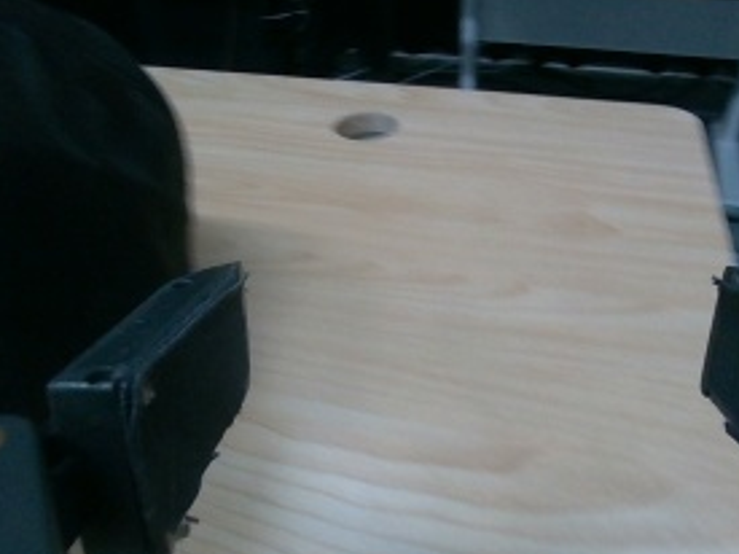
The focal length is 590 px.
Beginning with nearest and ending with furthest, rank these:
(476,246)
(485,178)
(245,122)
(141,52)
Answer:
1. (476,246)
2. (485,178)
3. (245,122)
4. (141,52)

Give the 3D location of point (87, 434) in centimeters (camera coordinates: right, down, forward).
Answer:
(-3.0, 1.7, 6.6)

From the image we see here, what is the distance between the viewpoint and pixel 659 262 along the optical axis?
0.305 meters

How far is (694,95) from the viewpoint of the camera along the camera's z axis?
180.5cm

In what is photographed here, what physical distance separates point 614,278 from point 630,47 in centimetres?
153.8

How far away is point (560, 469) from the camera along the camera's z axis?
0.217 meters

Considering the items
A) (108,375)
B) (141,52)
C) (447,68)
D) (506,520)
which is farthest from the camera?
(447,68)

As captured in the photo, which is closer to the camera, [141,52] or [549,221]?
[549,221]

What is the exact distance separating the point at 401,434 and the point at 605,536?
84 mm

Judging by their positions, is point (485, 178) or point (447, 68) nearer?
point (485, 178)

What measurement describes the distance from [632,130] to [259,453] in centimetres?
35.5

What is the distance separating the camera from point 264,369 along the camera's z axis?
0.884ft

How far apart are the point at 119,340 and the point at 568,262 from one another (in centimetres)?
27.6

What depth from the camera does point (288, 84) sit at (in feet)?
1.769

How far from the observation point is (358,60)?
217.5cm

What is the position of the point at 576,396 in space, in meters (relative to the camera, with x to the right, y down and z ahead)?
(0.088, 0.051, 0.242)

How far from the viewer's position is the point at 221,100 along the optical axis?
519mm

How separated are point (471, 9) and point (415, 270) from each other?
1.497 m

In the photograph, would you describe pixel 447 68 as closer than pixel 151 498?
No

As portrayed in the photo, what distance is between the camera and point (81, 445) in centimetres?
6.6

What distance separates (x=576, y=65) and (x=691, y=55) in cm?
54.5

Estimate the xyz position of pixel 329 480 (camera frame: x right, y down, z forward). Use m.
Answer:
(-0.015, 0.077, 0.223)

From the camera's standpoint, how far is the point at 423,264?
31.9cm
